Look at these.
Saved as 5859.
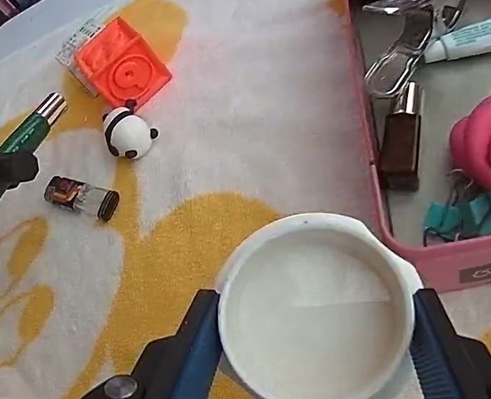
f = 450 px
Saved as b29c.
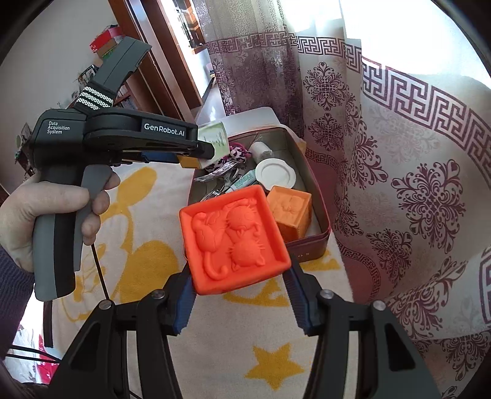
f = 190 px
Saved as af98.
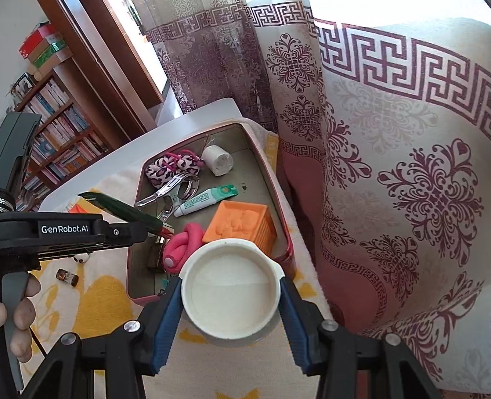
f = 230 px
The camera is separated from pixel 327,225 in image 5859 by 0.113 m.
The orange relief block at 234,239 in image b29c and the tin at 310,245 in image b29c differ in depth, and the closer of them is the orange relief block.
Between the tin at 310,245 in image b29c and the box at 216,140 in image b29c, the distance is 0.155 m.
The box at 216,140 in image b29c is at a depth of 0.193 m.
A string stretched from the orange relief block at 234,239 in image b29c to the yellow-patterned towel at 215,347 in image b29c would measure 0.180 m.
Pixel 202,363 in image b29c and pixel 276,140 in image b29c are 0.395 m apart.
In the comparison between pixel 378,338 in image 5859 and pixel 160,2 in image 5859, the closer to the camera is pixel 378,338 in image 5859.
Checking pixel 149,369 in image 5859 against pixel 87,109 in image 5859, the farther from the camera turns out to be pixel 87,109 in image 5859.
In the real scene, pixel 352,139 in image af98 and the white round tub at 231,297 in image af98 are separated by 0.179 m, point to point.
